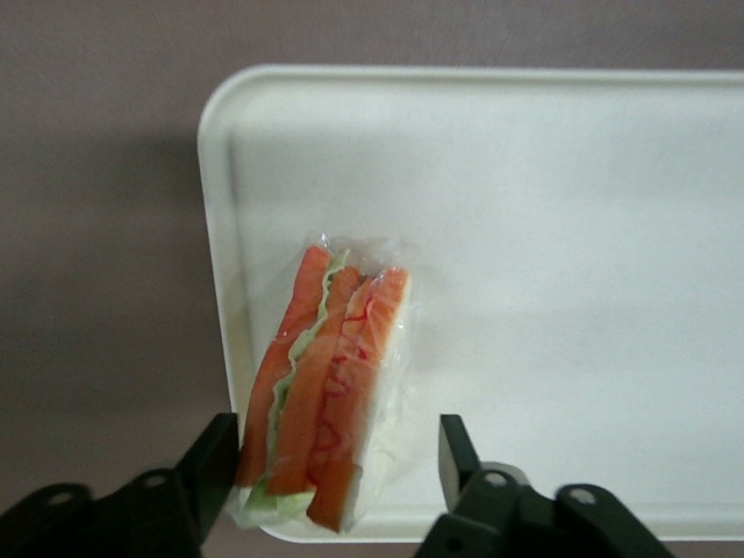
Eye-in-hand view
left or right of the gripper, the cream tray located at [558, 233]?
right
Q: in the tool frame, how should the end effector translate to align with the sandwich located at [328, 390]? (Unit: cm)
left: 0.5 cm, up: 1.4 cm
fingertips to the cream tray located at [558, 233], forward component along the tool axis only? (Unit: cm)
approx. 6.7 cm
Give the up/down error between the gripper's forward axis and the cream tray located at [558, 233], measured in the wrist camera view. (Unit: cm)
up: 6.7 cm
